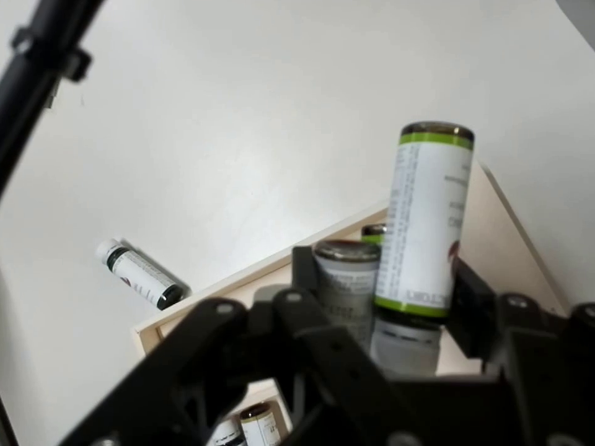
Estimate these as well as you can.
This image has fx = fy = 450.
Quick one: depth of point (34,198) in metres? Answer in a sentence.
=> From the lens, point (34,198) is about 0.424 meters away.
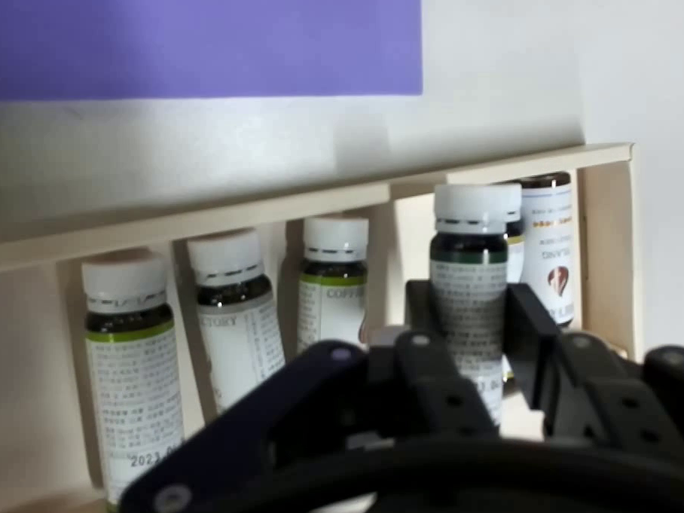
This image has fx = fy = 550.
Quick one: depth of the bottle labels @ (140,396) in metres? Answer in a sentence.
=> From the lens, the bottle labels @ (140,396) is about 0.161 meters away.
